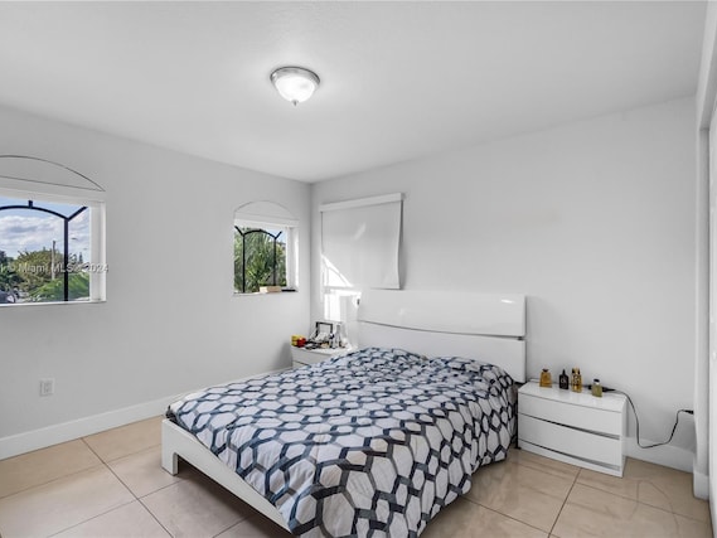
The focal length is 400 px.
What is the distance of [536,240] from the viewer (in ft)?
10.8

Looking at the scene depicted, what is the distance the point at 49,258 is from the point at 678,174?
179 inches

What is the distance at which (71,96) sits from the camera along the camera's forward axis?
2557 mm

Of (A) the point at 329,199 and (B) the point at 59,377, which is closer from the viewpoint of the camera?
(B) the point at 59,377

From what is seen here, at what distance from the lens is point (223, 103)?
8.83 ft

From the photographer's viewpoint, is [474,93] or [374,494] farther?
[474,93]

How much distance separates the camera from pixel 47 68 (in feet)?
7.29

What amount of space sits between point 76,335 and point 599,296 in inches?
158

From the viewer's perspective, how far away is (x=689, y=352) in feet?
8.74

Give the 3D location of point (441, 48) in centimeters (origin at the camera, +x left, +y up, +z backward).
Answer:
(-43, 114, -206)

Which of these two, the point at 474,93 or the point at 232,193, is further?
the point at 232,193

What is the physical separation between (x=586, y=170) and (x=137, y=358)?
157 inches

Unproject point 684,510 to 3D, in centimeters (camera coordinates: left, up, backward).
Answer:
(-179, -133, -222)

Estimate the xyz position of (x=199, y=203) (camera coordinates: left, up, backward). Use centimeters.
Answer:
(157, 65, -390)

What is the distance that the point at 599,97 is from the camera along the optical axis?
2657mm

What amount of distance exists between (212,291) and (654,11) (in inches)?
151

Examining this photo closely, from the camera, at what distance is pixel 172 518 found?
2.11 metres

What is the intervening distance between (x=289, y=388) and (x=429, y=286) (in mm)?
1764

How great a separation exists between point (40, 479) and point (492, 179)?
3.97 meters

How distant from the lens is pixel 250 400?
8.28 feet

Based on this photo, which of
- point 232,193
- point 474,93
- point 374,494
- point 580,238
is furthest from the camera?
point 232,193

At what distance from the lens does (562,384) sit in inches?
118

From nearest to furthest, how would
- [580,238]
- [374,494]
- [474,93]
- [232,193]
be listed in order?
[374,494] → [474,93] → [580,238] → [232,193]
